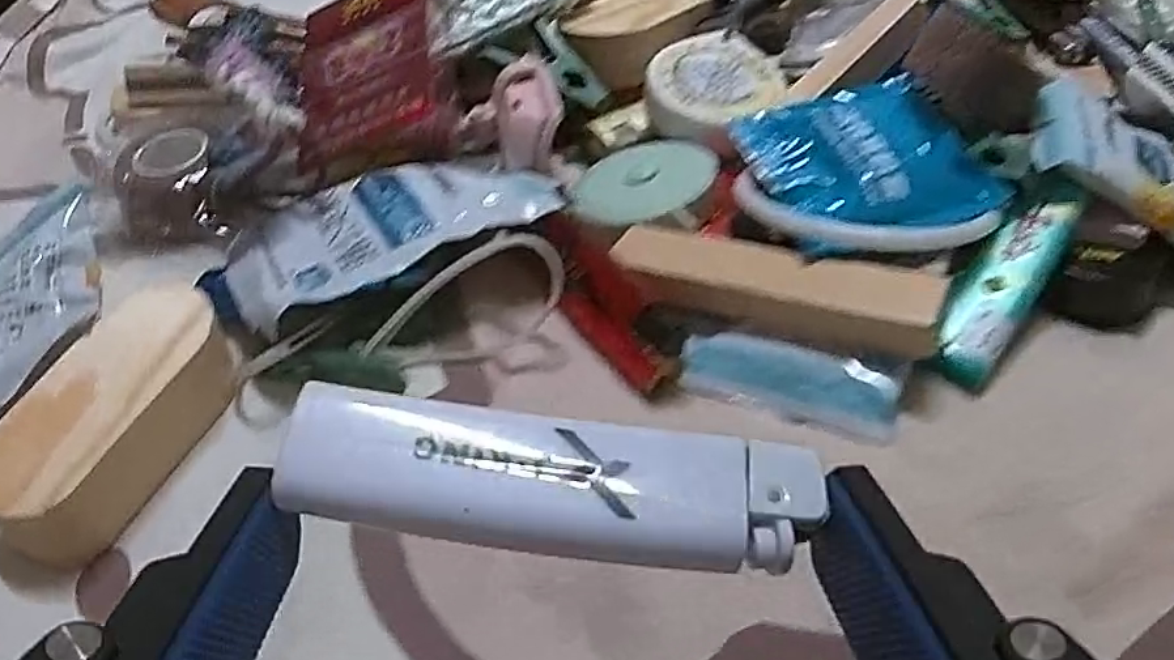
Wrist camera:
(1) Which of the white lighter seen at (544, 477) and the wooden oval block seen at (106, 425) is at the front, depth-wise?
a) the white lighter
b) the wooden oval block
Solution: a
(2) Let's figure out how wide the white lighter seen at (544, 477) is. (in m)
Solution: 0.018 metres
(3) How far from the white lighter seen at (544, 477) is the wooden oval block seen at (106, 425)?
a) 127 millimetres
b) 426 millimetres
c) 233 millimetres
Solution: a
